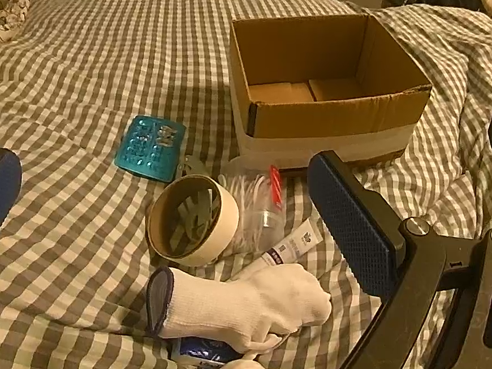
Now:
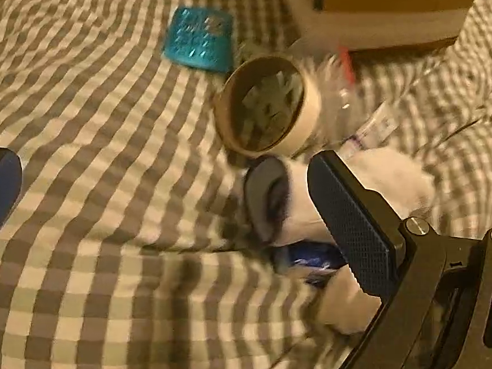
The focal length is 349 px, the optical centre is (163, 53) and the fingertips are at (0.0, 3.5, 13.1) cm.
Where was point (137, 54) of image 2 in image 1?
[86, 163]
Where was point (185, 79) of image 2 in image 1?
[125, 188]
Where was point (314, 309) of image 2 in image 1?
out of view
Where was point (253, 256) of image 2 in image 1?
[145, 342]
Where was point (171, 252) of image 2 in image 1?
[73, 328]
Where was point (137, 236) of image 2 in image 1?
[46, 312]
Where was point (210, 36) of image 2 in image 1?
[160, 147]
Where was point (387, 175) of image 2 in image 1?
[280, 293]
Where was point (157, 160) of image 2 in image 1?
[78, 258]
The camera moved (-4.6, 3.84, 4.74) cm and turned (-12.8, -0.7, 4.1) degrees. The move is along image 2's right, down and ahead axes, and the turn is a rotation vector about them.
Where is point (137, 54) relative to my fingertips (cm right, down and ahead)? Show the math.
In image 1: (86, 163)
Lens distortion: too large to triangulate
Depth ≈ 30.7 cm
Right of the camera = (x - centre x) · depth / focal length = (137 - 163) · 30.7 / 349 = -2.3 cm
Down from the camera = (y - centre y) · depth / focal length = (54 - 53) · 30.7 / 349 = 0.1 cm
Offset = (right, down, depth) - fingertips = (-2.3, 0.1, 30.7) - (0.0, 3.5, 13.1) = (-2.3, -3.4, 17.6) cm
Between the fingers? no
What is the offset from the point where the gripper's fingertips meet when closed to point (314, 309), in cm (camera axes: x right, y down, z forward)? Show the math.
In image 1: out of view, so can't triangulate
Depth ≈ 15.2 cm
Right of the camera ≈ 9.1 cm
Down from the camera ≈ 15.4 cm
Offset = (right, down, depth) - fingertips = (9.1, 15.4, 15.2) - (0.0, 3.5, 13.1) = (9.1, 11.9, 2.1) cm
Between the fingers? no
